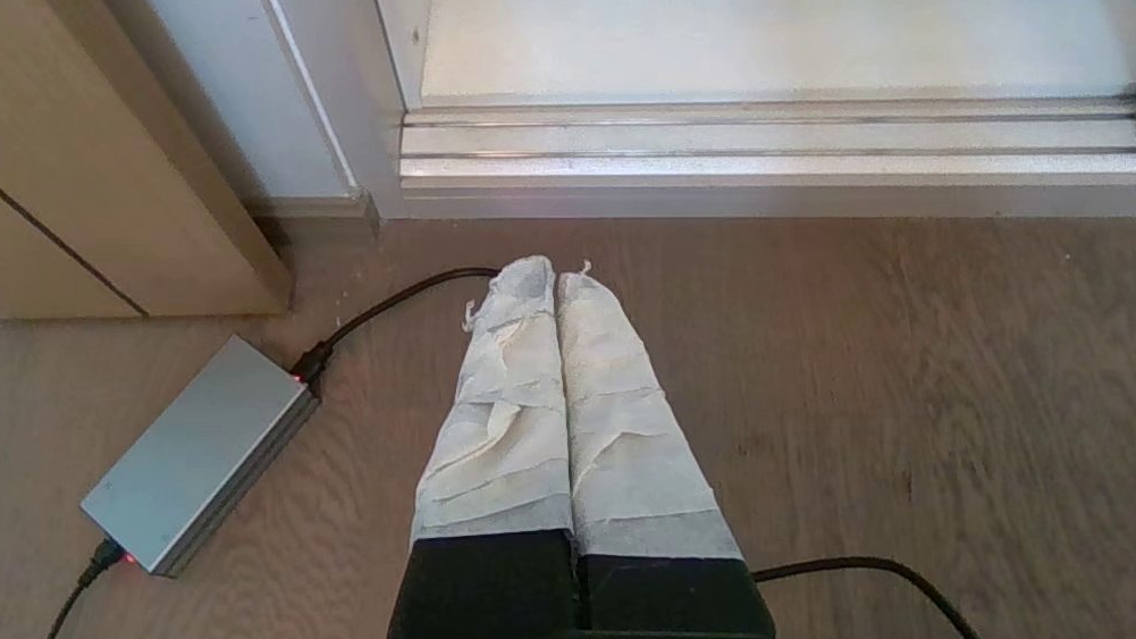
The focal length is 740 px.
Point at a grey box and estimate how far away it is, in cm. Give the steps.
Pixel: (161, 502)
Edges: (122, 545), (281, 367)
Size in pixels = √((281 − 122)² + (545 − 367)²) = 239 px
True size ≈ 20.5 cm
Distance from the camera = focal length × true size / size in pixels = 740 × 20.5 / 239 = 63.5 cm
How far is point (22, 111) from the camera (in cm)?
47.6
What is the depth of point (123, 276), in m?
0.694
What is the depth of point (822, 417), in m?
0.708
